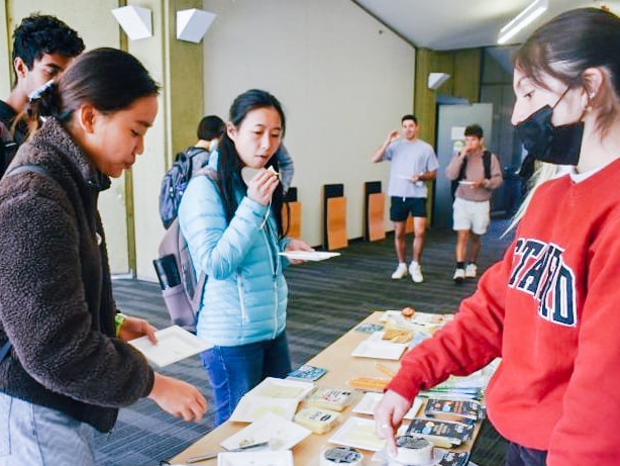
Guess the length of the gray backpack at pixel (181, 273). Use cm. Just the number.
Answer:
44.1
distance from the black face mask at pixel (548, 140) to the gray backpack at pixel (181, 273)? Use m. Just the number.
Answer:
1.174
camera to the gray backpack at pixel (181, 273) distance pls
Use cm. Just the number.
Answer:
213.2
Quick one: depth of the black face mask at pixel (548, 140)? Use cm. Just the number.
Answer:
123.9
